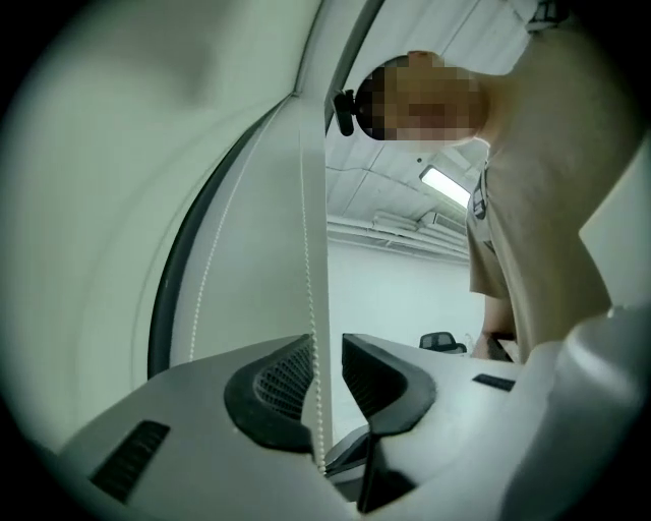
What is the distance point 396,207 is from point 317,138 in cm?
202.2

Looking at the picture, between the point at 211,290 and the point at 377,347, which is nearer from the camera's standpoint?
the point at 377,347

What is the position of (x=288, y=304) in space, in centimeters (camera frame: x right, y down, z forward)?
(-5.9, 6.8, 23.2)

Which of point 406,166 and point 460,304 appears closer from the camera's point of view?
point 406,166

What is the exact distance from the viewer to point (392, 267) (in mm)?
2452

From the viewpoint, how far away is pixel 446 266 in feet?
9.739

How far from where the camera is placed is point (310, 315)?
0.766 ft

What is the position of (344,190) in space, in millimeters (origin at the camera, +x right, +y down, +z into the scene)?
(240, -926, 1910)

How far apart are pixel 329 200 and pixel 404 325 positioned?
215.9 cm

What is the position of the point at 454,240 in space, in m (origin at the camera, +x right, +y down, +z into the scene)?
(2.700, -0.436, 2.689)

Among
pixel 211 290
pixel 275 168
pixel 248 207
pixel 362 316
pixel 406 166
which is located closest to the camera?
pixel 211 290

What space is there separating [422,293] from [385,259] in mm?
937

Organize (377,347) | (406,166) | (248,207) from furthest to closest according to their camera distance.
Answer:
(406,166) > (248,207) > (377,347)

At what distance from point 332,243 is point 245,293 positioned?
2074 millimetres

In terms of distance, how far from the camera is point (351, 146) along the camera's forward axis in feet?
4.415

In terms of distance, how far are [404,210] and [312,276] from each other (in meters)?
2.447

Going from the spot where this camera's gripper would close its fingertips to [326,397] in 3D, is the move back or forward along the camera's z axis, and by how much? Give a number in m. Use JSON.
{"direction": "forward", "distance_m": 0.077}

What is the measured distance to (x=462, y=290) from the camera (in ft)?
9.545

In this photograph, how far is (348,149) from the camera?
4.530ft

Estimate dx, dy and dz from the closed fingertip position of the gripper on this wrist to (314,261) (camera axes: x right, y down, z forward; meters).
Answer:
(-0.028, -0.054, 0.164)

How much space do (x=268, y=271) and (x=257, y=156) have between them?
0.336 m

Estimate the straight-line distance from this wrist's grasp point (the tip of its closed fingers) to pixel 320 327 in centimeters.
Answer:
13.2

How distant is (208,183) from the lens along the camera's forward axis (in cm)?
23.4

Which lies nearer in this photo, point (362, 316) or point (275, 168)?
point (275, 168)

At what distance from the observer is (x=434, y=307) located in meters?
2.412

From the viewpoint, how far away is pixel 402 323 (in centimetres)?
210.8

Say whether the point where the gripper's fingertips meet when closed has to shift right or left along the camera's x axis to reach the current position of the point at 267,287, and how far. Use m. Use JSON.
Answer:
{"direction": "left", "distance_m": 0.101}
